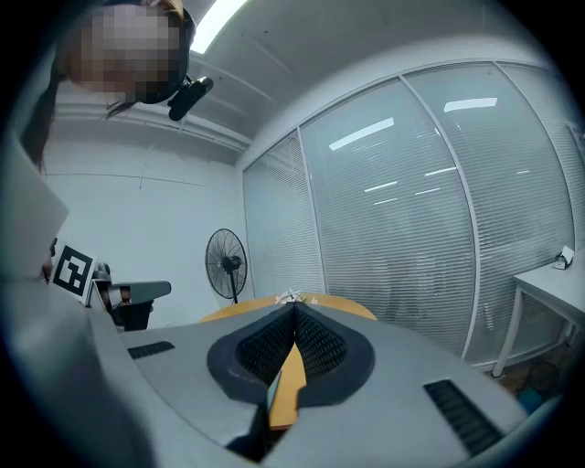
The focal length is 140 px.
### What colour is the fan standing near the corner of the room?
The fan is black.

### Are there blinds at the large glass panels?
Yes, there are.

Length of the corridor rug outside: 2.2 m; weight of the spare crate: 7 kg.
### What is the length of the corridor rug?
The corridor rug is 2.2 m long.

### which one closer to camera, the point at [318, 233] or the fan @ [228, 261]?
The point at [318, 233], by the look of it.

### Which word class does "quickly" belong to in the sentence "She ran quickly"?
In that sentence, "quickly" is an adverb.

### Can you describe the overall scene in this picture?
This is a wide-angle, fisheye view of an indoor room, seen from a gripper whose grey and black jaws fill the lower part of the frame. Beyond it are a rounded table, a fan, a plain wall and a row of large glass panels with blinds. A person with a blurred-out face is leaning in at the upper left.

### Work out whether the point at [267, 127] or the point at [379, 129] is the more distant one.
The more distant is the point at [267, 127].

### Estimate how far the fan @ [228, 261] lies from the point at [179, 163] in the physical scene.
1.54 meters

